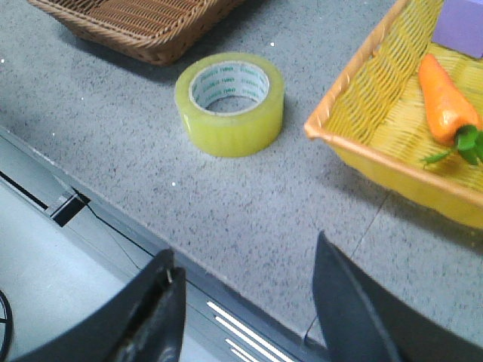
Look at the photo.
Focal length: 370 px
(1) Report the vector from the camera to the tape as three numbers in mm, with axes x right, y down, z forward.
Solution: (0, -37, 357)
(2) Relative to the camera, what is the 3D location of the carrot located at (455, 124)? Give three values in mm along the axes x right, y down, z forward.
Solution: (187, -42, 323)
